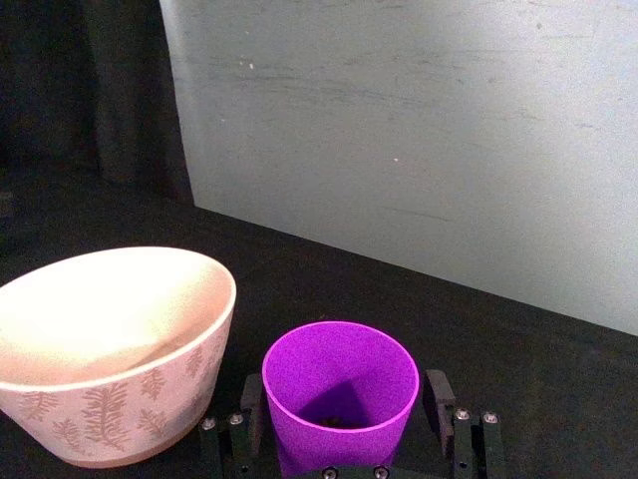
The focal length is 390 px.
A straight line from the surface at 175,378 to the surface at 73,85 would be 843 millimeters long.
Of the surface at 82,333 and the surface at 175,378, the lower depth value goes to the surface at 175,378.
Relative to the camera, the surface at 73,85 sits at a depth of 796 millimeters.
